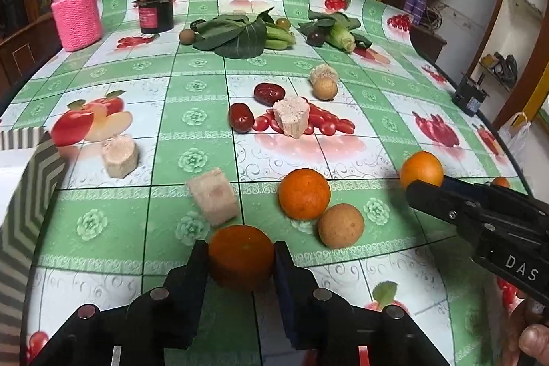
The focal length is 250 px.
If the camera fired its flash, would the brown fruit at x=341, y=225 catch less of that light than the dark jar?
no
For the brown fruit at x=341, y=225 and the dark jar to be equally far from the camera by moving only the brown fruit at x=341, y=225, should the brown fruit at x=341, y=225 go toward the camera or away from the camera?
away from the camera
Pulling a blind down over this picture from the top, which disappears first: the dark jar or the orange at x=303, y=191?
the dark jar
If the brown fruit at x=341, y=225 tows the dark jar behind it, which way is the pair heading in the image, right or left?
right
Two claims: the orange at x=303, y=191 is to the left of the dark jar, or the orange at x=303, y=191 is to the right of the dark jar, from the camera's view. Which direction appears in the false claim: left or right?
left
